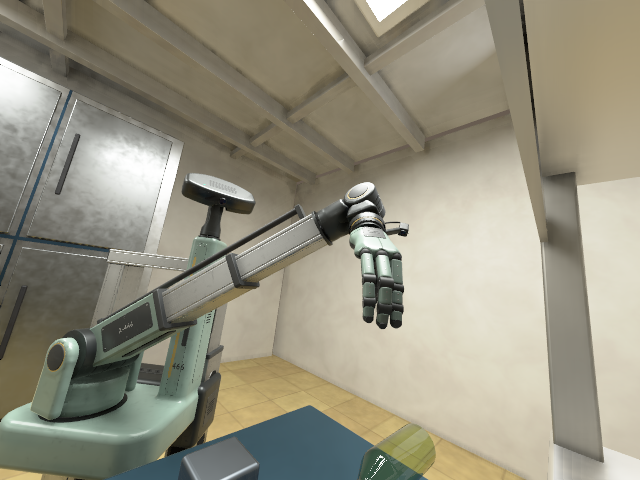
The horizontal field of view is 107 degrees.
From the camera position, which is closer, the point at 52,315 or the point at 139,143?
the point at 52,315

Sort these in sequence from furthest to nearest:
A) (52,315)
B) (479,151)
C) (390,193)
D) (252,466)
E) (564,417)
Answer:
(390,193) → (479,151) → (52,315) → (564,417) → (252,466)

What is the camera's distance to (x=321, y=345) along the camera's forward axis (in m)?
3.285

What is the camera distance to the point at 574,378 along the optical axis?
1.166 feet

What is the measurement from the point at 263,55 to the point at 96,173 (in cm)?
175.0

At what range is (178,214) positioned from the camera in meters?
3.001

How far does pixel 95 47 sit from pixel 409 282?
3.725 m

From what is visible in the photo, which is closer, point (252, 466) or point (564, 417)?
point (252, 466)

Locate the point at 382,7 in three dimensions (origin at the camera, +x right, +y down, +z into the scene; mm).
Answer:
(408, -1520, 1547)

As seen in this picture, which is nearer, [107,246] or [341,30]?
[341,30]

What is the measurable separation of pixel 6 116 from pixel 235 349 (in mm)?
3195

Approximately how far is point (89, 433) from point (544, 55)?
0.956 m

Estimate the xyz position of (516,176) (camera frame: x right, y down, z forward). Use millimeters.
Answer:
(1792, -579, 2159)

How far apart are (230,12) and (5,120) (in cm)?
179.5

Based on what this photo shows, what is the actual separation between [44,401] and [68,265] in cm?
196.5

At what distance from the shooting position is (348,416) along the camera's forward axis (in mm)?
2287

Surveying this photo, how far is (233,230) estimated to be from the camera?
351.0 centimetres

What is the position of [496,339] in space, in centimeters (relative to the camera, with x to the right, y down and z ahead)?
(149.5, 84.3, 200.5)

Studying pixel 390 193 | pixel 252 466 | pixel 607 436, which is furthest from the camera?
pixel 390 193

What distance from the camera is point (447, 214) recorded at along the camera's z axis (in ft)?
8.218

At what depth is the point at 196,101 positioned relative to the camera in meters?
2.652

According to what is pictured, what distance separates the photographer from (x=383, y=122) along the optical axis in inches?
103.58

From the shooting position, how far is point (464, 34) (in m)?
1.677
